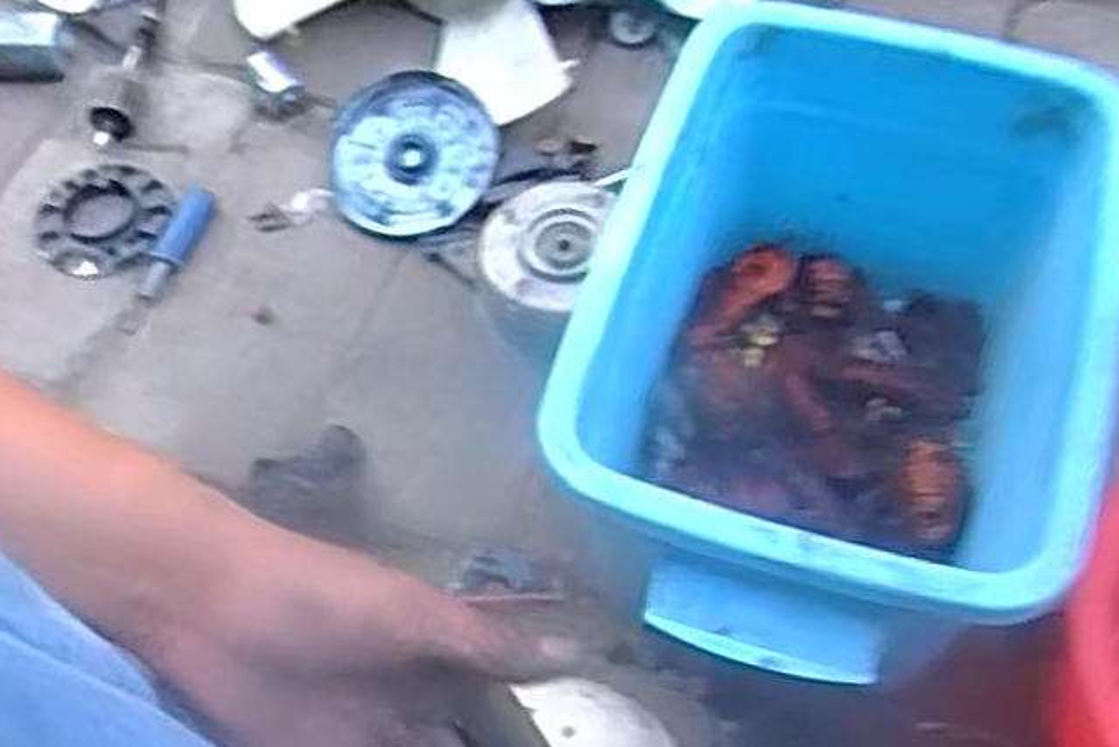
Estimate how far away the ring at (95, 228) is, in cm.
70.0
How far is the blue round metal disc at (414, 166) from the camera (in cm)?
70.6
